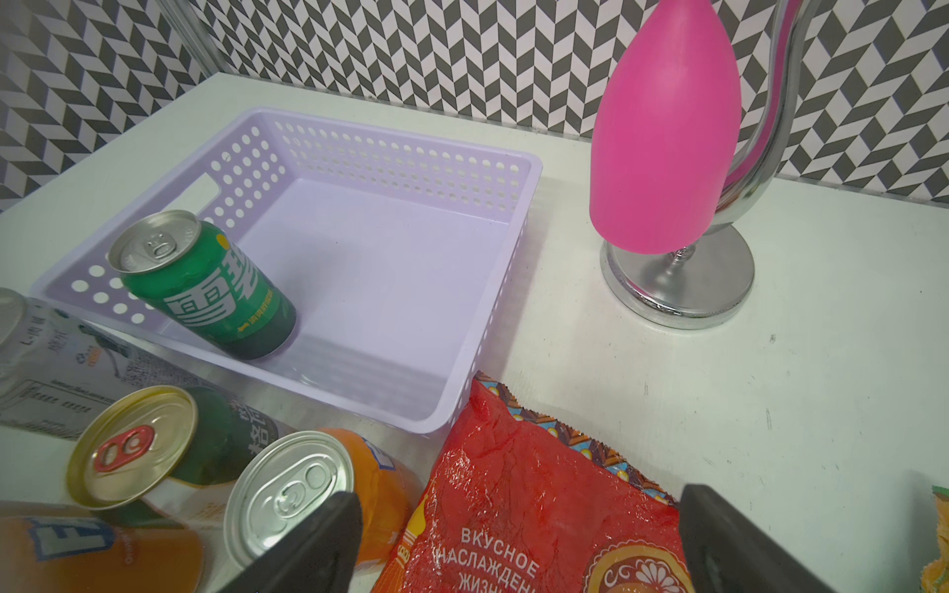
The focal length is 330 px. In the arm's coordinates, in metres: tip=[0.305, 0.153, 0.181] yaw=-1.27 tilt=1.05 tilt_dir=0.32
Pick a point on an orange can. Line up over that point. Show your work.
Orange can: pixel (314, 464)
Going straight down, the gripper lands at: (506, 524)
Offset right in the picture ≈ -0.088 m
Offset up in the picture ≈ 0.017 m
Picture right, in the arm's axes = (cos(yaw), sin(yaw)) = (cos(-1.27), sin(-1.27)) = (0.296, -0.955)
Picture up, in the arm's axes = (-sin(yaw), cos(yaw)) = (0.955, 0.296)
Move = offset right × picture right + offset up × picture up = -0.088 × (0.296, -0.955) + 0.017 × (0.955, 0.296) = (-0.010, 0.089) m
Goal = tip + move = (0.305, 0.153) + (-0.010, 0.089) = (0.295, 0.242) m
Distance to move = √((-0.010)² + 0.089²) = 0.090 m
Already lined up (within 0.02 m)? 0.090 ≥ 0.02, so no
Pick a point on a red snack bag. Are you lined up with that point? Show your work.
Red snack bag: pixel (539, 513)
Going straight down, the gripper lands at: (506, 524)
Offset right in the picture ≈ 0.020 m
Offset up in the picture ≈ 0.005 m
Picture right, in the arm's axes = (cos(yaw), sin(yaw)) = (cos(-1.27), sin(-1.27)) = (0.296, -0.955)
Picture up, in the arm's axes = (-sin(yaw), cos(yaw)) = (0.955, 0.296)
Move = offset right × picture right + offset up × picture up = 0.020 × (0.296, -0.955) + 0.005 × (0.955, 0.296) = (0.011, -0.018) m
Goal = tip + move = (0.305, 0.153) + (0.011, -0.018) = (0.316, 0.135) m
Distance to move = √(0.011² + (-0.018)²) = 0.021 m
Lined up (within 0.02 m)? 0.021 ≥ 0.02, so no
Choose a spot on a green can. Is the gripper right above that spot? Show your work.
Green can: pixel (179, 264)
Going straight down, the gripper lands at: (506, 524)
Offset right in the picture ≈ -0.215 m
Offset up in the picture ≈ 0.131 m
Picture right, in the arm's axes = (cos(yaw), sin(yaw)) = (cos(-1.27), sin(-1.27)) = (0.296, -0.955)
Picture up, in the arm's axes = (-sin(yaw), cos(yaw)) = (0.955, 0.296)
Move = offset right × picture right + offset up × picture up = -0.215 × (0.296, -0.955) + 0.131 × (0.955, 0.296) = (0.061, 0.244) m
Goal = tip + move = (0.305, 0.153) + (0.061, 0.244) = (0.366, 0.397) m
Distance to move = √(0.061² + 0.244²) = 0.252 m
Lined up (within 0.02 m)? 0.252 ≥ 0.02, so no
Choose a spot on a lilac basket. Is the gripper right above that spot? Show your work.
Lilac basket: pixel (377, 219)
Going straight down, the gripper lands at: (506, 524)
Offset right in the picture ≈ -0.144 m
Offset up in the picture ≈ 0.276 m
Picture right, in the arm's axes = (cos(yaw), sin(yaw)) = (cos(-1.27), sin(-1.27)) = (0.296, -0.955)
Picture up, in the arm's axes = (-sin(yaw), cos(yaw)) = (0.955, 0.296)
Move = offset right × picture right + offset up × picture up = -0.144 × (0.296, -0.955) + 0.276 × (0.955, 0.296) = (0.221, 0.219) m
Goal = tip + move = (0.305, 0.153) + (0.221, 0.219) = (0.526, 0.372) m
Distance to move = √(0.221² + 0.219²) = 0.311 m
Lined up (within 0.02 m)? 0.311 ≥ 0.02, so no
